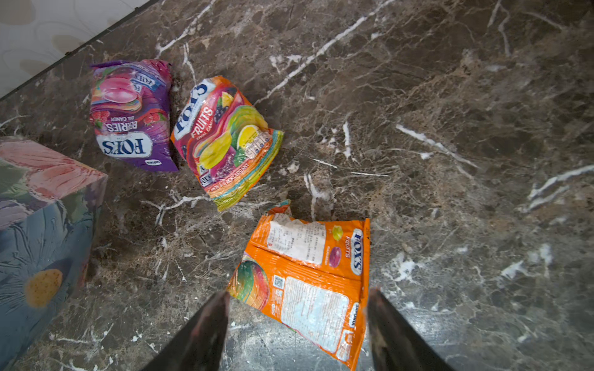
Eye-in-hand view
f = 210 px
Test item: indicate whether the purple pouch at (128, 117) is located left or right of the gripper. left
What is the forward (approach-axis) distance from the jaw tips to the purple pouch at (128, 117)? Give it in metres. 0.239
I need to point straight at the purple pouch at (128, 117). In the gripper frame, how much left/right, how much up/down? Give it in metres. 0.241 to the left, then 0.035 up
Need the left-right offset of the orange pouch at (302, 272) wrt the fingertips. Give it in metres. 0.005 to the right
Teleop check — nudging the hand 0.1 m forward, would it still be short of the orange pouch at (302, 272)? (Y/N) N
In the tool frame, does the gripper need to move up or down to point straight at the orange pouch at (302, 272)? down
